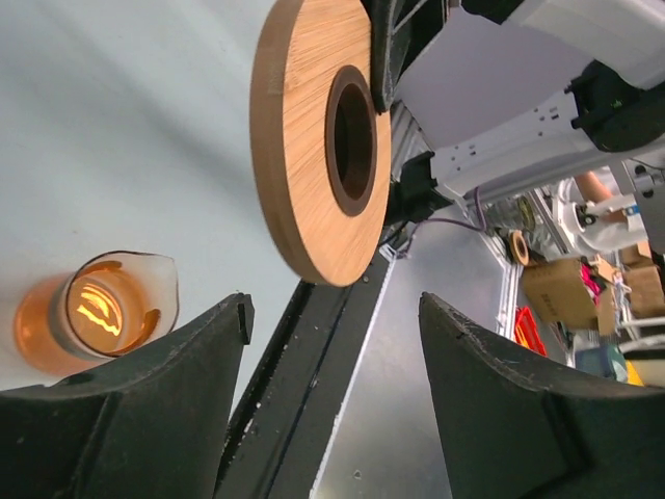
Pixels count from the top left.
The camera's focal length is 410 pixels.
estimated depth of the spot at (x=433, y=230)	84.3 cm.
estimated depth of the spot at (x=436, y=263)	82.1 cm.
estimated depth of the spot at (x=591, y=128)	42.7 cm.
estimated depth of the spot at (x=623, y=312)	384.1 cm.
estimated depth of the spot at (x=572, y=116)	44.5 cm.
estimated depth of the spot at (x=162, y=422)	7.9 cm.
